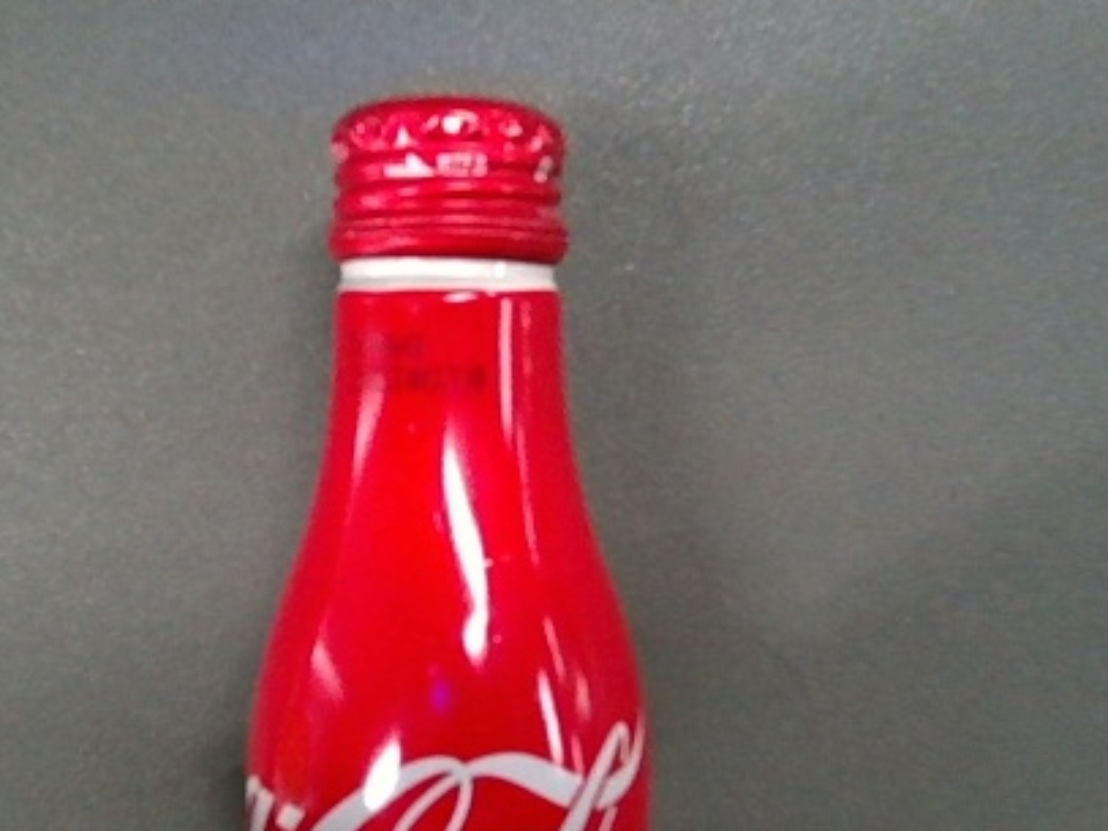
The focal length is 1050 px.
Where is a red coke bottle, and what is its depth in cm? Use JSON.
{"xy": [445, 750], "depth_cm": 11.5}
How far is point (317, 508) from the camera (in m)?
0.13
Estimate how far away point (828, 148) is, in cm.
15.2
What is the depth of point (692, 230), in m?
0.15
